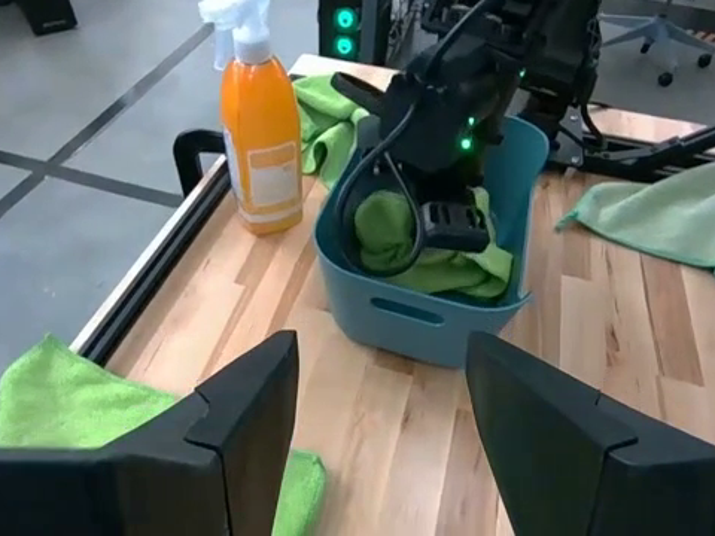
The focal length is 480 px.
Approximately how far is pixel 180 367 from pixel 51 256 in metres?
1.521

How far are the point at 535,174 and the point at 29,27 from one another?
3433 mm

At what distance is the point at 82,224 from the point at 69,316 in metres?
0.434

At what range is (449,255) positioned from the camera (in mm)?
461

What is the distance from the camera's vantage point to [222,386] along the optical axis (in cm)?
7.4

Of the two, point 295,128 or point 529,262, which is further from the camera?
point 529,262

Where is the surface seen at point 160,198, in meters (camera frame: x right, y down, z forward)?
(-0.780, -0.274, 1.883)

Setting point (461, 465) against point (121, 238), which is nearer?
point (461, 465)

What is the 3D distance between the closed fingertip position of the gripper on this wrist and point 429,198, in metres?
0.293

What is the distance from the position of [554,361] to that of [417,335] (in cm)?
15.0

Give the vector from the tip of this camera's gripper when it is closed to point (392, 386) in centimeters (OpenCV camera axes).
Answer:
(2.5, 8.9, 33.5)

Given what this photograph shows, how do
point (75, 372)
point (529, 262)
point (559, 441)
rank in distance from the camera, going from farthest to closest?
point (529, 262) > point (75, 372) > point (559, 441)

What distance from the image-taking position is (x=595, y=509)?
6.3cm

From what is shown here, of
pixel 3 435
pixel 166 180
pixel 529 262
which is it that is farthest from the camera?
pixel 166 180

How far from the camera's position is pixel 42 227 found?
5.755ft

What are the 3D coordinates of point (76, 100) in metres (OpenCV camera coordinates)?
(-1.391, -0.831, 2.340)

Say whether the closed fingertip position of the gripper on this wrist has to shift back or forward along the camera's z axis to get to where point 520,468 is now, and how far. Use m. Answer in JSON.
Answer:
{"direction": "back", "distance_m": 0.028}

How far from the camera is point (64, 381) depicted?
15.81 inches

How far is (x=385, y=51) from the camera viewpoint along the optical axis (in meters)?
2.135

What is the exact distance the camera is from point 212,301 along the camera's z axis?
49.7 cm

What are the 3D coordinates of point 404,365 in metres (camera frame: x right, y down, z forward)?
(0.044, 0.093, 0.460)

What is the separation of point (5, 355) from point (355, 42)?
70.39 inches

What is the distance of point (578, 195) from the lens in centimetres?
63.9

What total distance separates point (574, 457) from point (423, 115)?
27.8 cm

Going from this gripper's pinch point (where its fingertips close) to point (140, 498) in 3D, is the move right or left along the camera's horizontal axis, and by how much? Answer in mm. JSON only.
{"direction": "left", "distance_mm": 24}

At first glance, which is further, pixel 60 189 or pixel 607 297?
pixel 60 189

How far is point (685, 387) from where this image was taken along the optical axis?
0.458 meters
